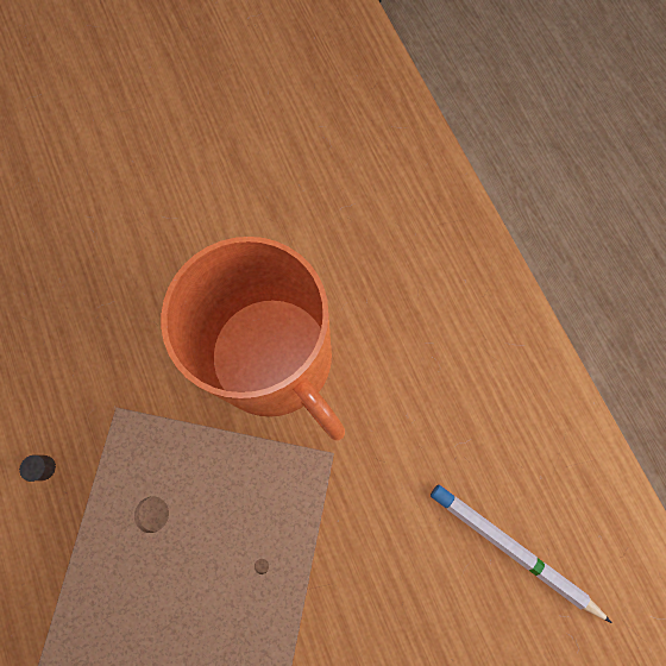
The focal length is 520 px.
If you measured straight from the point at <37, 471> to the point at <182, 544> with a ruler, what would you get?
11 centimetres
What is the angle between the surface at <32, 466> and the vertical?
90°
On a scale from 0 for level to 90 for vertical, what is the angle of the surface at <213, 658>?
0°
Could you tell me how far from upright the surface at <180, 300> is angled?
0°
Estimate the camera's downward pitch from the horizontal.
76°
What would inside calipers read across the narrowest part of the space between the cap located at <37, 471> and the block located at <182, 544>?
4 centimetres
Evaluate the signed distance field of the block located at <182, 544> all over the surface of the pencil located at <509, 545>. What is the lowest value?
7 centimetres
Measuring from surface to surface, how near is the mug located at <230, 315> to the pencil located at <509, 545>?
8 centimetres
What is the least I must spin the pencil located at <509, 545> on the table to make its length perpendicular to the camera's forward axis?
37°
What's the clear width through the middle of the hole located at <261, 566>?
1 centimetre
